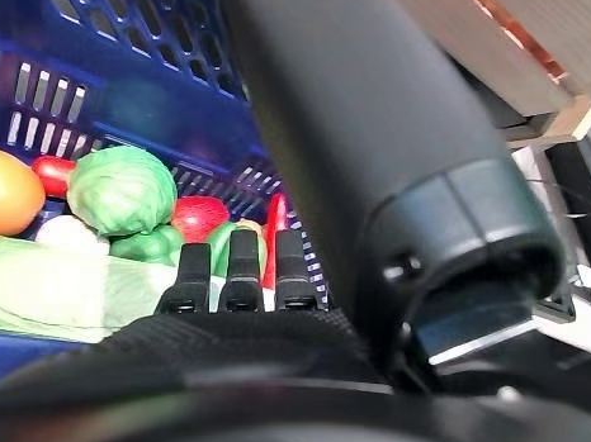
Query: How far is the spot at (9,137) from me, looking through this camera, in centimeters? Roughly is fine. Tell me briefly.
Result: The spot at (9,137) is at a depth of 36 cm.
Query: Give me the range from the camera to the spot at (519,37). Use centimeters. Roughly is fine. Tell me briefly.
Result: The distance from the camera to the spot at (519,37) is 31 cm.
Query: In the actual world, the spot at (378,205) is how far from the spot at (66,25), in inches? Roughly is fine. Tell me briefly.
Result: Going straight from the spot at (378,205) to the spot at (66,25) covers 14 in.
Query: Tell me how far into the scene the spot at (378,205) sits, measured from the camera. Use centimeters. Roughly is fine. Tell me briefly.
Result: The spot at (378,205) sits 5 cm from the camera.
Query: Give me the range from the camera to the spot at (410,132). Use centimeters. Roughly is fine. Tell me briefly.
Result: The spot at (410,132) lies at roughly 6 cm from the camera.
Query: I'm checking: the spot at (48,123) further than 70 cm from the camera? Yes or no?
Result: no
